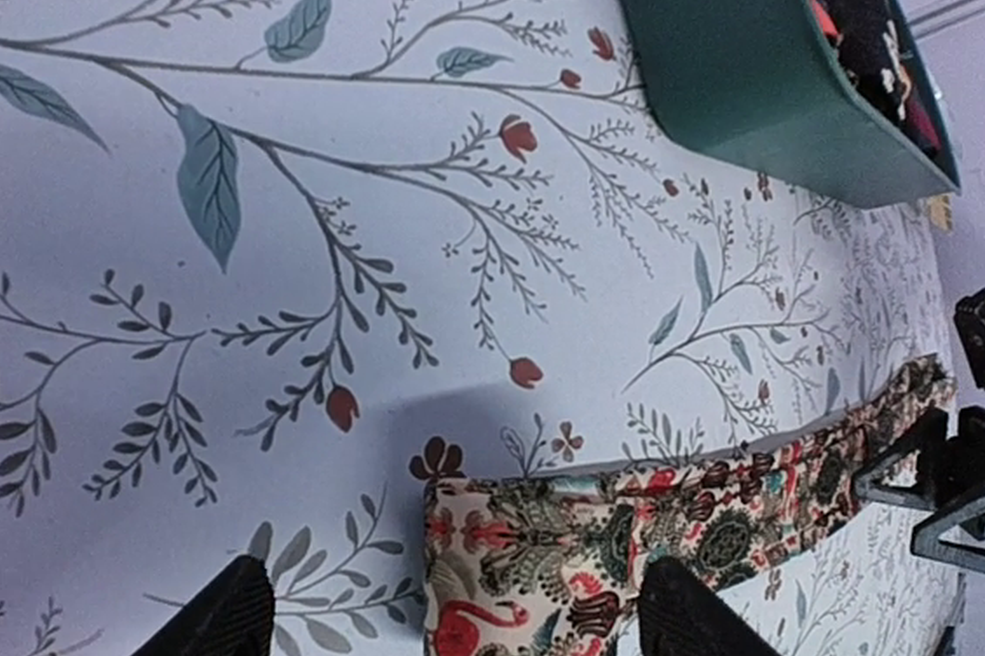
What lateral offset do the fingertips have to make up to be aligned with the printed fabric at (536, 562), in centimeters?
Right: 1.7cm.
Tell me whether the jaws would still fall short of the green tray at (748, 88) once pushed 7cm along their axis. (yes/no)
Yes.
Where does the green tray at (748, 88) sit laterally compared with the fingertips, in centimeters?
Right: 10.6cm.
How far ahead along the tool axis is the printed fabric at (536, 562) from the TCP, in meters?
Around 0.020m.
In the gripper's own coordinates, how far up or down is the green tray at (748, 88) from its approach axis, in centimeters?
Up: 7.1cm.
